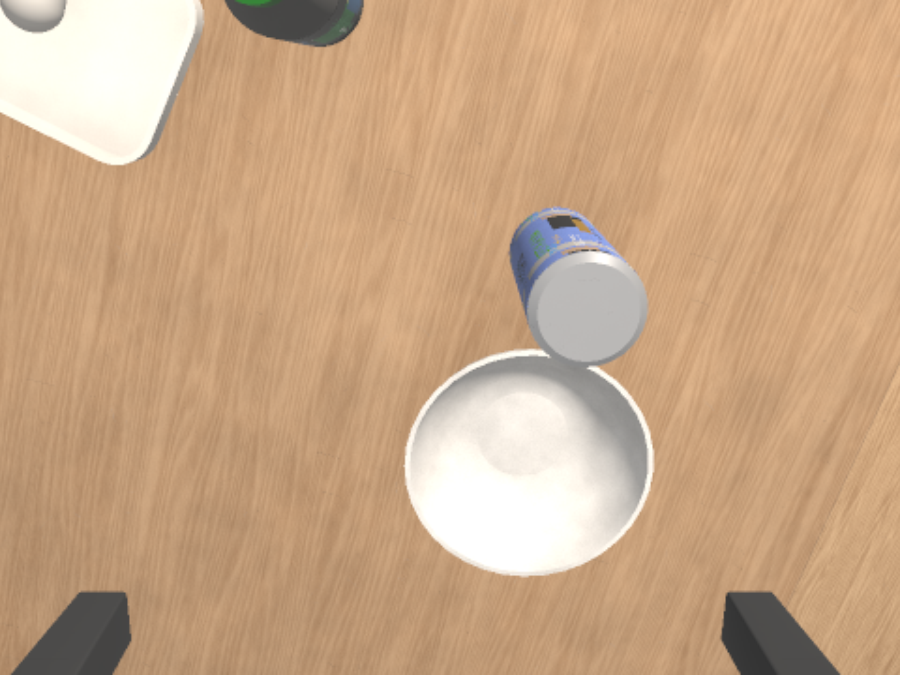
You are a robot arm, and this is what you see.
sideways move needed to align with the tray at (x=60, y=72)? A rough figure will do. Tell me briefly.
About 20 cm to the left, I think.

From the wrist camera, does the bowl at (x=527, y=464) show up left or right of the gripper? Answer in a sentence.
I'm going with right.

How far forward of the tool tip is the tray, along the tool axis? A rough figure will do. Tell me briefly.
Looks like 37 cm.

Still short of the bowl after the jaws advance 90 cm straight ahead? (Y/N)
N

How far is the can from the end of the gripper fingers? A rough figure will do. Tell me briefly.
Something like 24 cm.

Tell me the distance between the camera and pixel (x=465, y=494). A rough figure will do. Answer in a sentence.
I'd estimate 52 cm.

